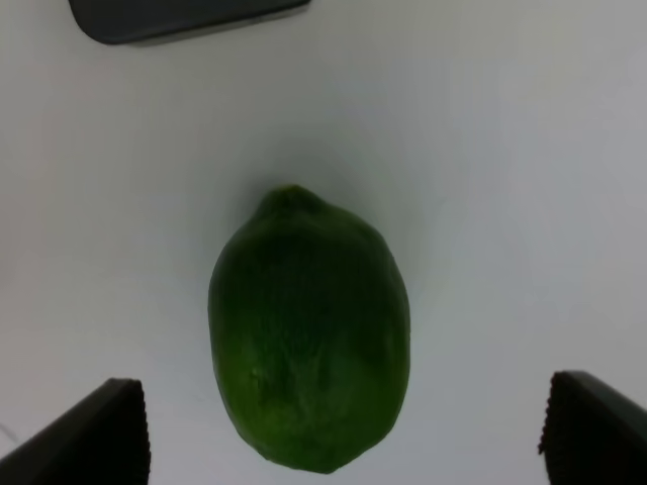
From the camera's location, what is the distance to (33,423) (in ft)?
0.74

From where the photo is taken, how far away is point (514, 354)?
229mm

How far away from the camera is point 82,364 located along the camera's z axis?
221 millimetres

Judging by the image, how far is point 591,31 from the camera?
0.654ft

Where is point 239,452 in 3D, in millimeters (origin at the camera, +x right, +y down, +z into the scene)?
(-34, 78, 234)

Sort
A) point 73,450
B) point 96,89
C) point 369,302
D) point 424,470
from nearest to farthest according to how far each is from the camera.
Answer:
point 73,450, point 369,302, point 96,89, point 424,470

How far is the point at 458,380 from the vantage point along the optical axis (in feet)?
0.76

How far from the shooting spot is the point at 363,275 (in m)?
0.17

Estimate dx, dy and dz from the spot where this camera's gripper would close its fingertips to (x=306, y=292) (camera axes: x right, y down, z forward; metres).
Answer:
(-0.009, -0.018, 0.032)

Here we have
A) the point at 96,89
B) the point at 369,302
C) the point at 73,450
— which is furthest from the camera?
the point at 96,89

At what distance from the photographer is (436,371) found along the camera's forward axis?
0.753 ft

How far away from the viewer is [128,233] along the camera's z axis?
21.1 cm

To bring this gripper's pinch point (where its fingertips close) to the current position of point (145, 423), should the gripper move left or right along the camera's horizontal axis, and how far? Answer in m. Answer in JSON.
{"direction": "left", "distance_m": 0.039}

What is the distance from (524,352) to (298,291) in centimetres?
11.2

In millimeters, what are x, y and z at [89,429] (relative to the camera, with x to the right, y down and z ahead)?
(-37, 29, 96)

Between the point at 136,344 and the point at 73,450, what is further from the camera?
the point at 136,344

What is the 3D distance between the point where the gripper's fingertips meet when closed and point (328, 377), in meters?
0.03

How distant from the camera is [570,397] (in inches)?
4.42

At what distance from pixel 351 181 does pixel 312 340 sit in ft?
0.24

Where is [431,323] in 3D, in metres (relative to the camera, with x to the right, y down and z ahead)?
(0.038, 0.029, 0.225)

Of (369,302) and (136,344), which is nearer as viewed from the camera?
(369,302)

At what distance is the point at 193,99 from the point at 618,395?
0.497 feet

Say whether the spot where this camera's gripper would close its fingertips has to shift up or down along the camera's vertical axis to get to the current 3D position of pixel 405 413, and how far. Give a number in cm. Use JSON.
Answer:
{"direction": "down", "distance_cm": 3.4}

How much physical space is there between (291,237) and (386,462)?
0.390 feet

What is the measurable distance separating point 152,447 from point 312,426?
10.3cm

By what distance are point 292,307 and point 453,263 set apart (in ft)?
0.28

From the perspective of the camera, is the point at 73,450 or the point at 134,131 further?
the point at 134,131
